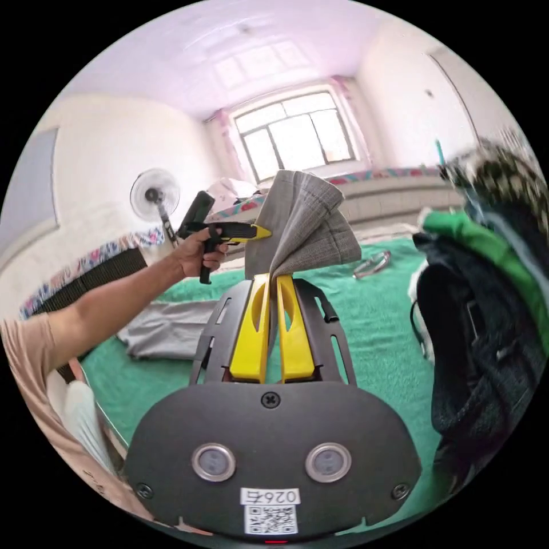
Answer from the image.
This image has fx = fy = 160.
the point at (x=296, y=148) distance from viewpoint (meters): 2.959
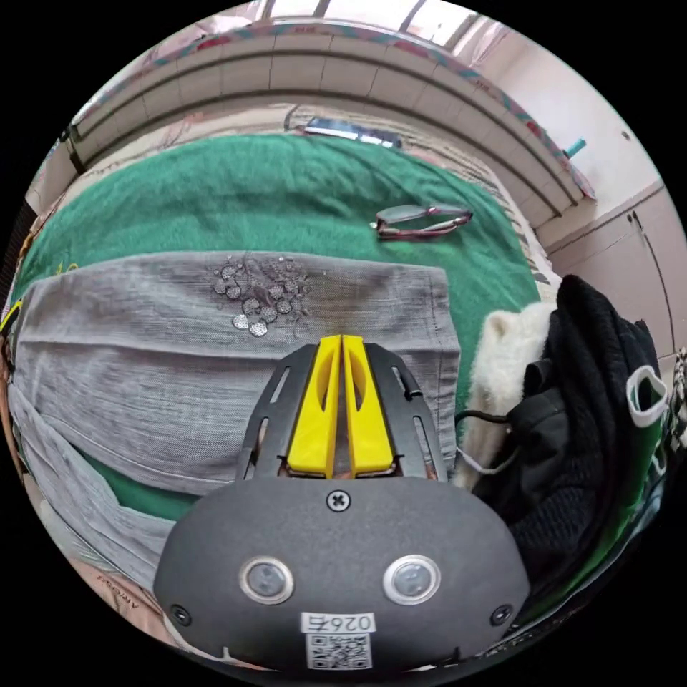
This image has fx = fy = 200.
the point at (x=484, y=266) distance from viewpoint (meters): 0.258
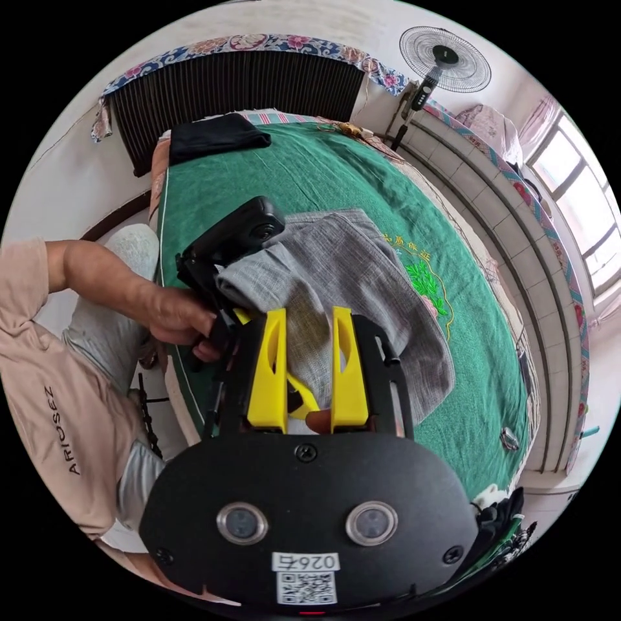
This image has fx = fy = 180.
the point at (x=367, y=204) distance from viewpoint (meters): 0.453
